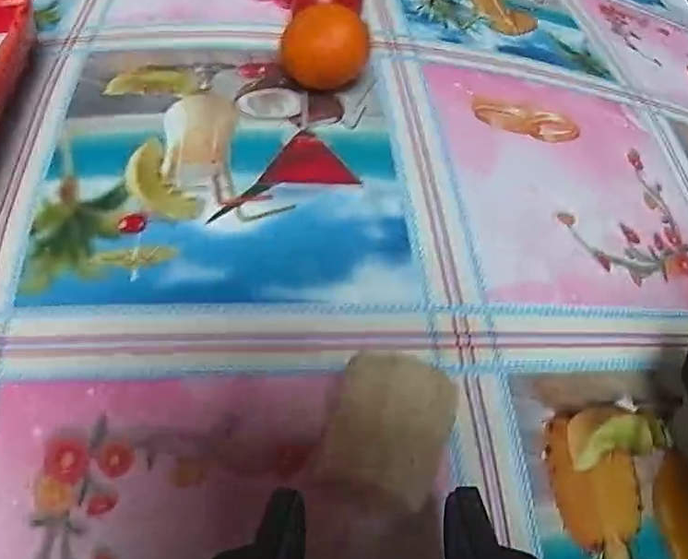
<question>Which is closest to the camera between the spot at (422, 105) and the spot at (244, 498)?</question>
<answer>the spot at (244, 498)</answer>
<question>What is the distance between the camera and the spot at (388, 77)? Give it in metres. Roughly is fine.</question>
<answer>0.23 m</answer>
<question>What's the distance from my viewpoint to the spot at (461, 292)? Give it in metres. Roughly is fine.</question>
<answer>0.17 m</answer>
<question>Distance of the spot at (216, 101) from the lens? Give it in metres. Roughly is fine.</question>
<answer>0.20 m</answer>
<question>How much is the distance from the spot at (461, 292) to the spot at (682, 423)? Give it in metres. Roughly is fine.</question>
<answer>0.09 m</answer>
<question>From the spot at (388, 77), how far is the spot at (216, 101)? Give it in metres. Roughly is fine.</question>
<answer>0.07 m</answer>
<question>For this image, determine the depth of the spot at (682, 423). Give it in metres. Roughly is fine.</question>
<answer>0.16 m</answer>
